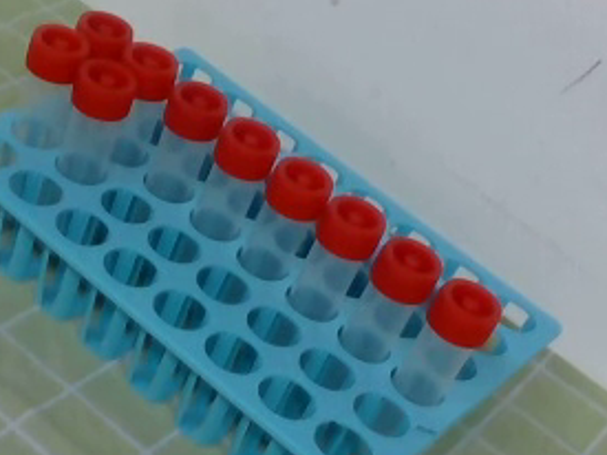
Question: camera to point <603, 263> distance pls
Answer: 74.9 centimetres

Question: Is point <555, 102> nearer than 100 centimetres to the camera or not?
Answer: yes

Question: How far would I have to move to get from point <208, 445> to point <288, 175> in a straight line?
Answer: 13.6 centimetres

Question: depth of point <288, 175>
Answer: 65.1 centimetres

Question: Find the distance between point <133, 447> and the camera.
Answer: 60.2 centimetres

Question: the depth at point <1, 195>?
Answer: 63.9 centimetres

